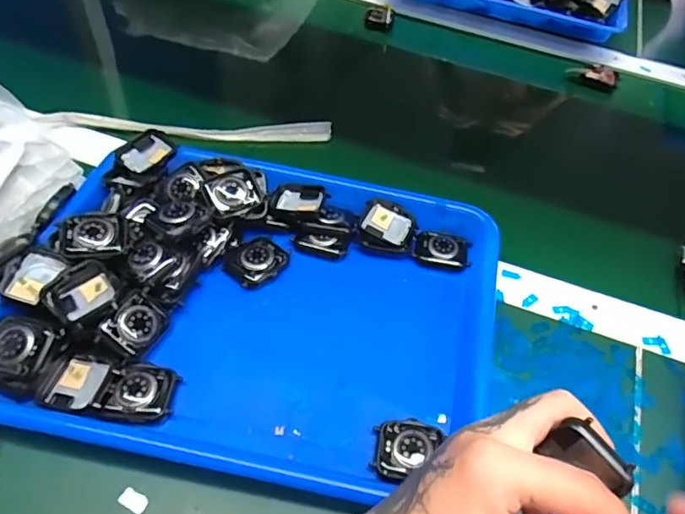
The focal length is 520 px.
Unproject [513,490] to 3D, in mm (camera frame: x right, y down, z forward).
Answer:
(68, 92, 199)

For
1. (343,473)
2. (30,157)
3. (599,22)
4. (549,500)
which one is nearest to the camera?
(549,500)

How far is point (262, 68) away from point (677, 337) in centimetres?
221.8

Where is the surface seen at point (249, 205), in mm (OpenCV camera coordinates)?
(-72, -41, 420)

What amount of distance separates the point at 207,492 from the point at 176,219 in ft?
0.614

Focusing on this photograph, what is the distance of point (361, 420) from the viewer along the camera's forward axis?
349mm

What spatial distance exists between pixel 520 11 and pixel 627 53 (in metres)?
0.155

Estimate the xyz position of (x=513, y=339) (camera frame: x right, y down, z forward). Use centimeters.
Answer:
(13.1, 6.3, 38.9)

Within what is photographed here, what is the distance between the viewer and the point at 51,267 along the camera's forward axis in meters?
0.387

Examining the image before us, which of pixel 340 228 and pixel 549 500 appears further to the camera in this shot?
pixel 340 228

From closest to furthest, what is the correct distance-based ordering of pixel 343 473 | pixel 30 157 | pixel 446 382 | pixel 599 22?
pixel 343 473 → pixel 446 382 → pixel 30 157 → pixel 599 22

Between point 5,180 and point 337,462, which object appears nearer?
point 337,462

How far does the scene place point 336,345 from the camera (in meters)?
0.394

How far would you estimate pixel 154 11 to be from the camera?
2.938 feet

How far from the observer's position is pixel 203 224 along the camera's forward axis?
403 mm

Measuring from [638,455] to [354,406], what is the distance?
0.640ft

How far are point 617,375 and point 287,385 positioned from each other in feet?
0.794

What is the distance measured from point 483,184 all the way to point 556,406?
3.078 feet

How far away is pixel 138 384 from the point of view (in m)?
0.345

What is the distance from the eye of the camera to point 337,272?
0.422m

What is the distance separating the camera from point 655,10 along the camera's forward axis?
783 millimetres

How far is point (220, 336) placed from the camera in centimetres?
38.6
